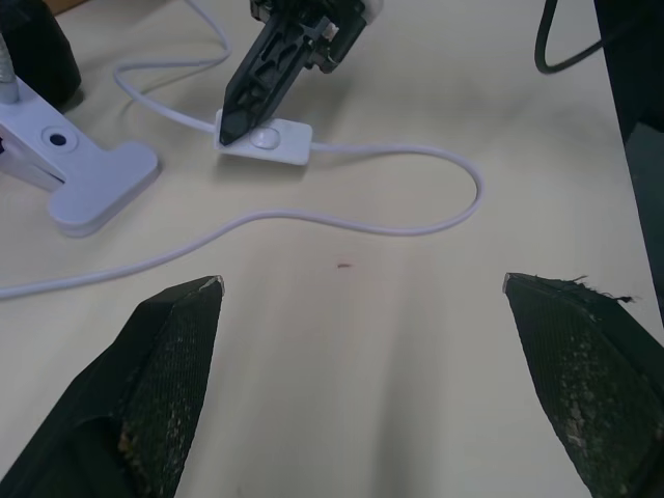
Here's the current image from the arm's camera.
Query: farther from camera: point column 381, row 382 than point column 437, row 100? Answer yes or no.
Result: No
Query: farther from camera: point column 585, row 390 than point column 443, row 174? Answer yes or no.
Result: No
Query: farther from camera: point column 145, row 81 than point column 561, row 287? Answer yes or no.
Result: Yes
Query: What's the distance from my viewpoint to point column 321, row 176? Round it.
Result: The camera is separated from point column 321, row 176 by 26 cm.
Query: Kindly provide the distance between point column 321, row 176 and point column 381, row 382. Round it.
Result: Point column 321, row 176 and point column 381, row 382 sit about 13 cm from each other.
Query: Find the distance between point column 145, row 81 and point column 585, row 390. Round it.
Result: Point column 145, row 81 and point column 585, row 390 are 35 cm apart.
